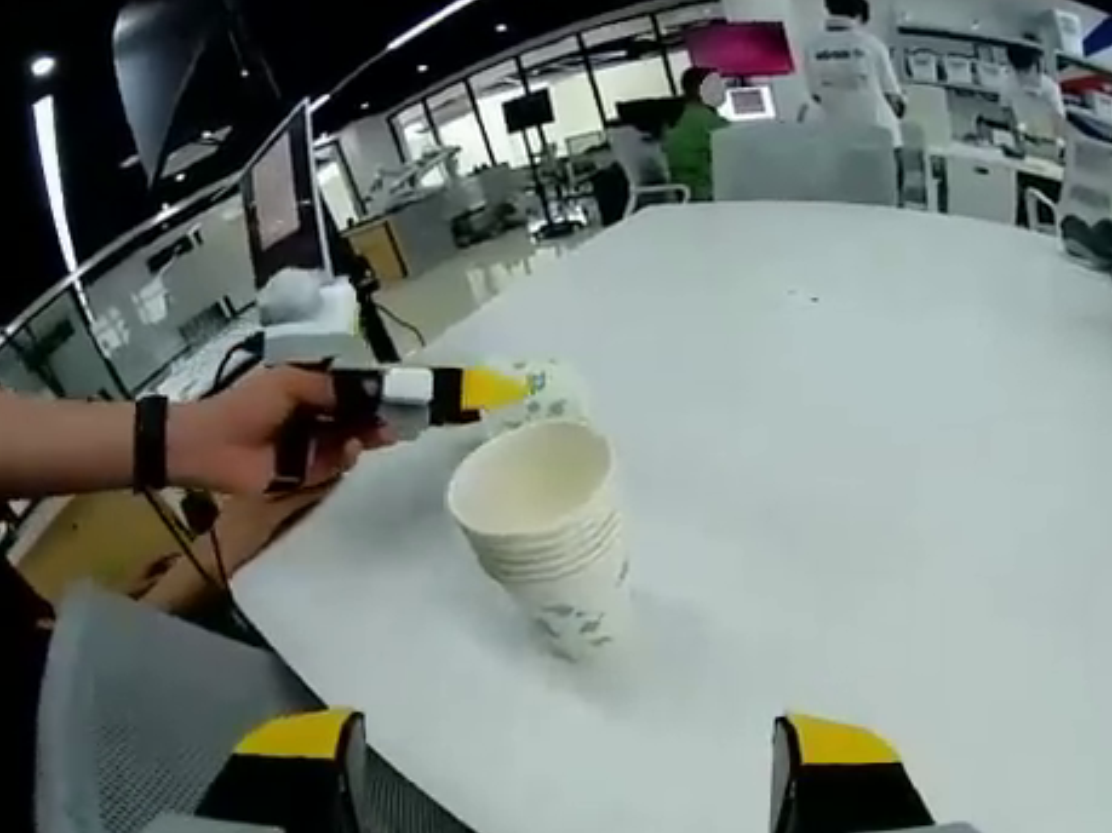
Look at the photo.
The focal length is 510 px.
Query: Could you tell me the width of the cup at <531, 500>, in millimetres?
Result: roughly 62 millimetres
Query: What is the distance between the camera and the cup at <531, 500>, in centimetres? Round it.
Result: roughly 25 centimetres
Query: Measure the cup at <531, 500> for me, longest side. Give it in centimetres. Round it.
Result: roughly 12 centimetres
